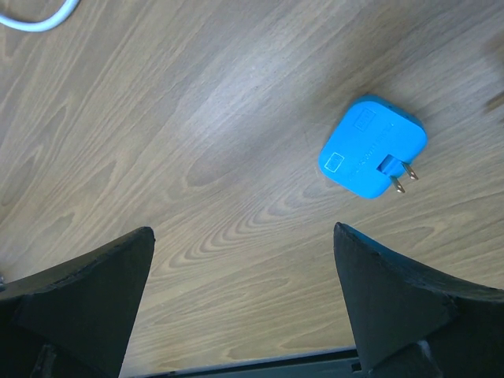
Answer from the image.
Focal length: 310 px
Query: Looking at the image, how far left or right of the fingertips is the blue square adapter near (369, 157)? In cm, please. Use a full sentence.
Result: Taken left-right from the claw, the blue square adapter near (369, 157) is located 8.6 centimetres to the right.
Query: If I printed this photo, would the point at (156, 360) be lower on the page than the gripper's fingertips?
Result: Yes.
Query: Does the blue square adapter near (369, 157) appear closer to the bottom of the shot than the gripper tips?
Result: No.
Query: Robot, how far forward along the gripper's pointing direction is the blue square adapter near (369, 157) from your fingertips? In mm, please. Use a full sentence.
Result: For the fingertips to be even with the blue square adapter near (369, 157), the arm must advance 74 millimetres.
